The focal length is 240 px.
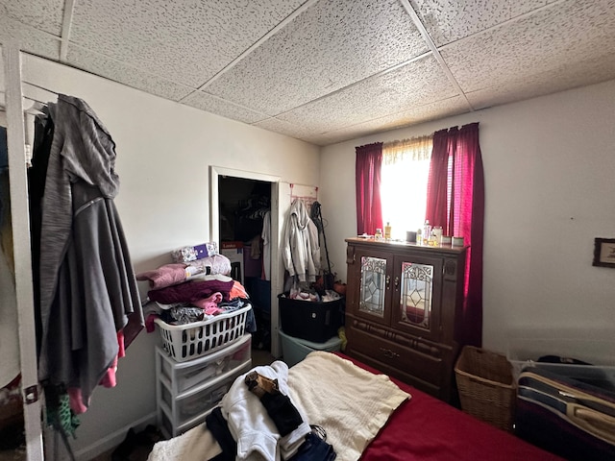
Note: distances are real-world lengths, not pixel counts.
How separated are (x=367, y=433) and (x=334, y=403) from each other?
0.20m

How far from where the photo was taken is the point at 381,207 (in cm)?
240

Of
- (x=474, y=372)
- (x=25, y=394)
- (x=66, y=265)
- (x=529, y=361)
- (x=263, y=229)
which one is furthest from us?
(x=263, y=229)

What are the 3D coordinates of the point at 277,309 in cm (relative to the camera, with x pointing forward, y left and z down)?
(257, 32, 85)

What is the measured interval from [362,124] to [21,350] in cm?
237

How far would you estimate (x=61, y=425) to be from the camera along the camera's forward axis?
2.82 ft

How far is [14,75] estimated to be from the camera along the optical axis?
60cm

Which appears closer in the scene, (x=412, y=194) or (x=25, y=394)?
(x=25, y=394)

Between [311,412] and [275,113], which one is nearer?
[311,412]

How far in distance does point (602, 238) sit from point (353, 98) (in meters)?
1.79

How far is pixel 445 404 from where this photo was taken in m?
1.22

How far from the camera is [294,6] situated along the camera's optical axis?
3.04 feet

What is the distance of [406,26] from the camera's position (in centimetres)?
102

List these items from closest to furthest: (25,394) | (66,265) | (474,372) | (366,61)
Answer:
(25,394) → (66,265) → (366,61) → (474,372)

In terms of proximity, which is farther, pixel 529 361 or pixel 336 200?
pixel 336 200

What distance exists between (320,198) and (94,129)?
2.33 m

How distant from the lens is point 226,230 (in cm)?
313

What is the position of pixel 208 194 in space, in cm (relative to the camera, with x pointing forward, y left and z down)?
(196, 81, -29)

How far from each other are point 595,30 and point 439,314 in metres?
1.62

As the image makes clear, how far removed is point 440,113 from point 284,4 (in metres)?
1.56

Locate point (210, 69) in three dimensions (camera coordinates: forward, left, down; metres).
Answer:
(1.35, 0.54, -0.90)

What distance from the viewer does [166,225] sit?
1740mm

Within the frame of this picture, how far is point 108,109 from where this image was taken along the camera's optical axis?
1.47 m
